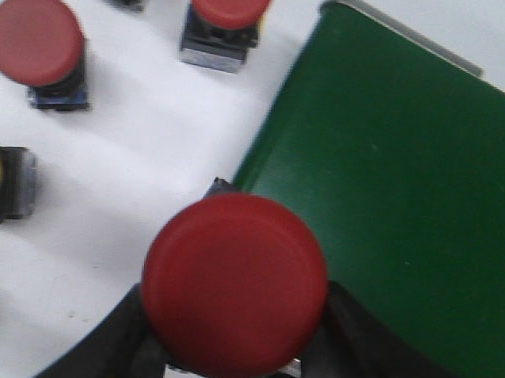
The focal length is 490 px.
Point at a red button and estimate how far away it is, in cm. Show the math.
Location: (234, 274)
Opposite edges: (209, 376), (257, 197)
Size in pixels = sqrt((257 - 209)**2 + (376 - 197)**2) = 185 px
Actual size ~ 3.8 cm
Depth = focal length * actual size / size in pixels = 490 * 3.8 / 185 = 10.1 cm
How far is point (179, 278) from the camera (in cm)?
10.0
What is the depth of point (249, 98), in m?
0.29
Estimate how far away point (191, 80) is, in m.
0.28
